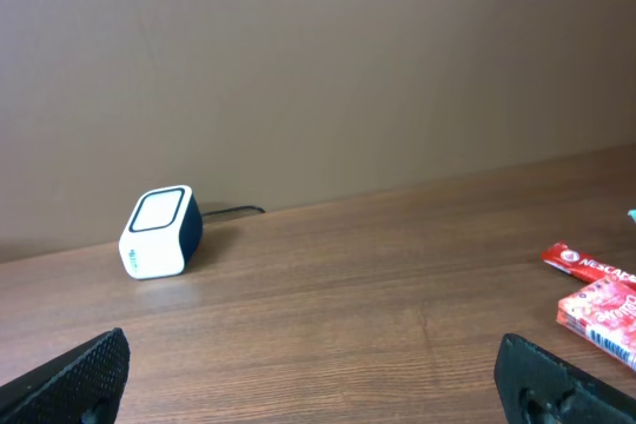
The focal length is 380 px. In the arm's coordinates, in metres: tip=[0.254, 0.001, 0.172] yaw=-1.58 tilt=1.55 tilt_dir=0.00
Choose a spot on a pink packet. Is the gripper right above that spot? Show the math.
Pink packet: at (629, 324)
Going straight down, the gripper lands: below the picture
Error right in the picture ≈ 0.201 m
Error up in the picture ≈ 0.144 m
Picture right, in the arm's axes = (cos(yaw), sin(yaw)) = (cos(-1.58), sin(-1.58)) = (-0.009, -1.000)
Picture up, in the arm's axes = (-sin(yaw), cos(yaw)) = (1.000, -0.009)
Move = error right × picture right + error up × picture up = 0.201 × (-0.009, -1.000) + 0.144 × (1.000, -0.009) = (0.142, -0.202) m
New position = tip + move = (0.254, 0.001) + (0.142, -0.202) = (0.396, -0.201) m
Length of the move = √(0.142² + (-0.202)²) = 0.247 m
Lined up (within 0.02 m)? 0.247 ≥ 0.02, so no
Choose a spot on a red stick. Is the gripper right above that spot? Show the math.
Red stick: at (593, 265)
Going straight down, the gripper lands: below the picture
Error right in the picture ≈ 0.226 m
Error up in the picture ≈ 0.223 m
Picture right, in the arm's axes = (cos(yaw), sin(yaw)) = (cos(-1.58), sin(-1.58)) = (-0.009, -1.000)
Picture up, in the arm's axes = (-sin(yaw), cos(yaw)) = (1.000, -0.009)
Move = error right × picture right + error up × picture up = 0.226 × (-0.009, -1.000) + 0.223 × (1.000, -0.009) = (0.221, -0.228) m
New position = tip + move = (0.254, 0.001) + (0.221, -0.228) = (0.475, -0.227) m
Length of the move = √(0.221² + (-0.228)²) = 0.318 m
Lined up (within 0.02 m)? 0.318 ≥ 0.02, so no
